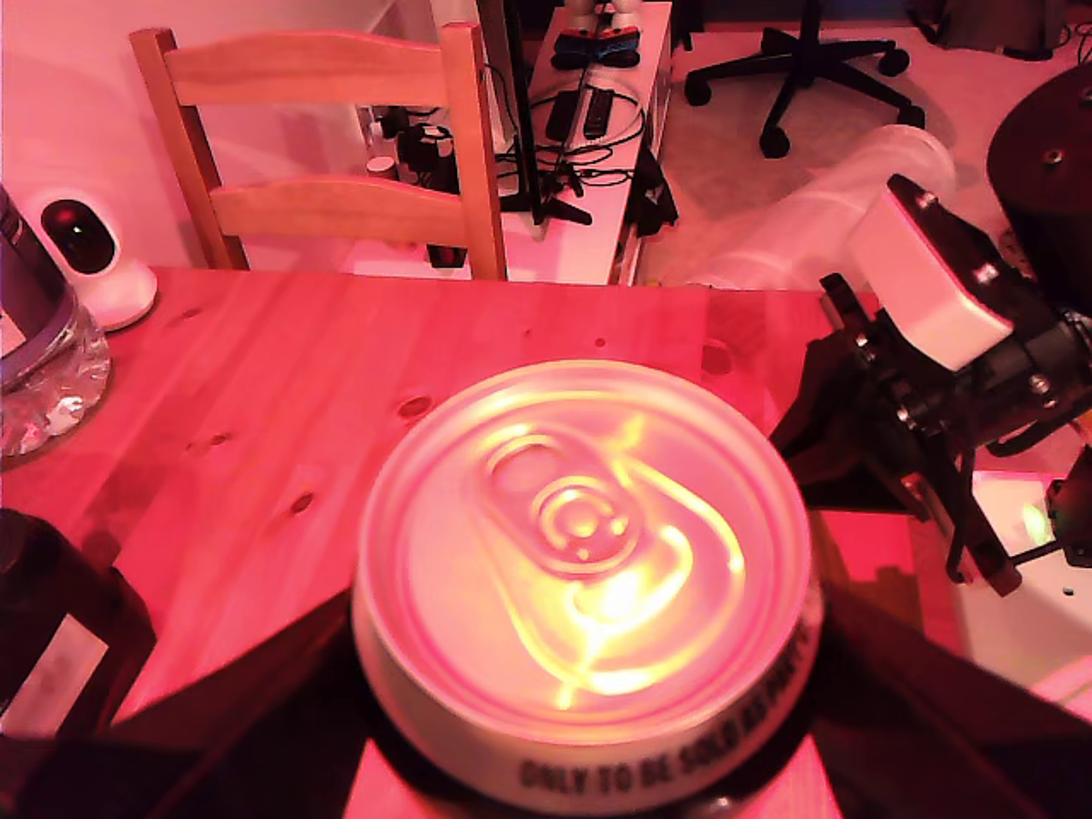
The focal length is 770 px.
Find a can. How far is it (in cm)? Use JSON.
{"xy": [589, 606], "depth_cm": 8.6}
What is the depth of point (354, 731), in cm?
11.1
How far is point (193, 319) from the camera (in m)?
0.69
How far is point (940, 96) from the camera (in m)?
2.22
